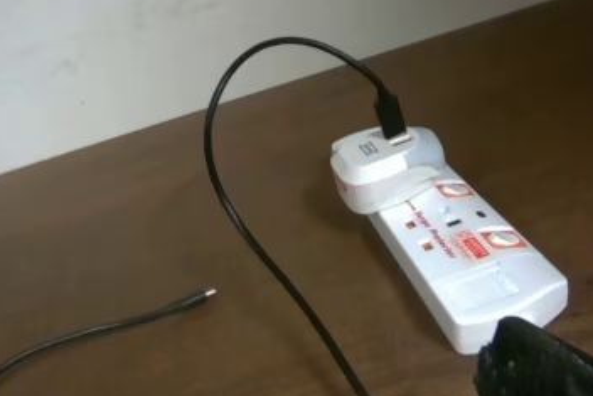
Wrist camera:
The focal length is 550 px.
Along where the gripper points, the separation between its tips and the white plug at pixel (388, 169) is 235 millimeters.
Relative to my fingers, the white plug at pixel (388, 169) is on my right.
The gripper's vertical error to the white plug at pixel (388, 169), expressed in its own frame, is 89 millimeters down.
